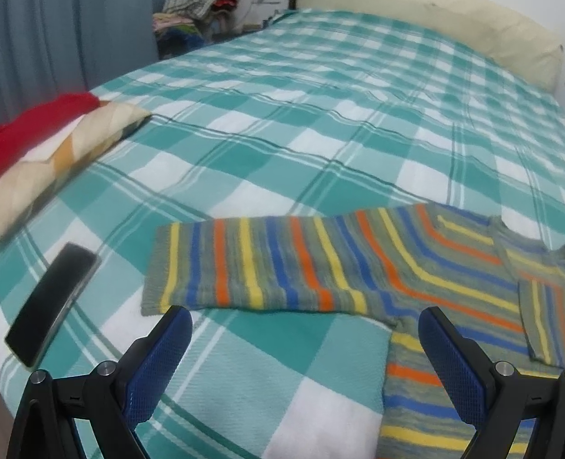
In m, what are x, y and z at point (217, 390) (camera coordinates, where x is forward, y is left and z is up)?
(0.183, 0.051, -0.120)

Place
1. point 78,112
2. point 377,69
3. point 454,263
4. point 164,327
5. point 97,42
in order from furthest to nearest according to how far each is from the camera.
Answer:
point 97,42 → point 377,69 → point 78,112 → point 454,263 → point 164,327

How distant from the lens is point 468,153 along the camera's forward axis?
429 mm

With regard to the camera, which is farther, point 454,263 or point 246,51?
point 246,51

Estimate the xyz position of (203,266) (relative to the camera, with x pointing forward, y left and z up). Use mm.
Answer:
(264, 77, -36)

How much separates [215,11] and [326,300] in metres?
2.14

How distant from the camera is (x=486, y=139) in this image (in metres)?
0.49

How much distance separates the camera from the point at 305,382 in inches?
7.43

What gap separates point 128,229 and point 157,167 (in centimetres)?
12.5

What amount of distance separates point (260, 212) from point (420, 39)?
4.477 feet

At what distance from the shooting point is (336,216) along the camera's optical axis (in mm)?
313

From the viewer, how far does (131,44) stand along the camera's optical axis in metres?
1.27

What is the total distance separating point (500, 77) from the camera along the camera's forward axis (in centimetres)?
89.6

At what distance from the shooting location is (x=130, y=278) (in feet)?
0.83

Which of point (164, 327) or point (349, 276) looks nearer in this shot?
point (164, 327)

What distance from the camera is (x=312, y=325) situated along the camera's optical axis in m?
0.22

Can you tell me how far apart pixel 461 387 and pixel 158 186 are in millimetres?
382

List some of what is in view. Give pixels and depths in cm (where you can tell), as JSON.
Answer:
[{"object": "striped sweater", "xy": [353, 273], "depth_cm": 26.0}, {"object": "phone", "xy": [52, 298]}]
